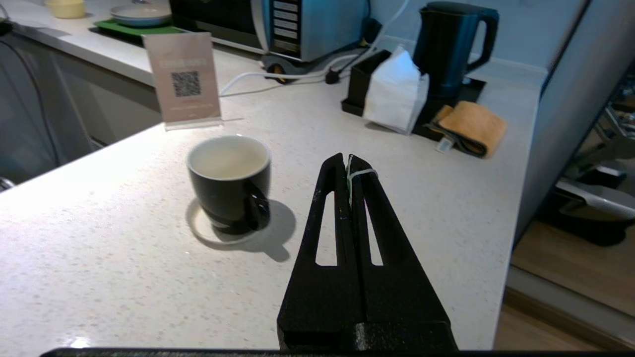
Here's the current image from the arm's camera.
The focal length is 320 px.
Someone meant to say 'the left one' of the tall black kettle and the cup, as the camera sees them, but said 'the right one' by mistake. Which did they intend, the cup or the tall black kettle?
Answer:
The cup.
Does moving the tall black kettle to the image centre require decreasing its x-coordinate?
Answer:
Yes.
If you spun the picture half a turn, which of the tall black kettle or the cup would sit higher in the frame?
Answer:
The cup.
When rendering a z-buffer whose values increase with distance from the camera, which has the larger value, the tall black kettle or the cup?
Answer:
The tall black kettle.
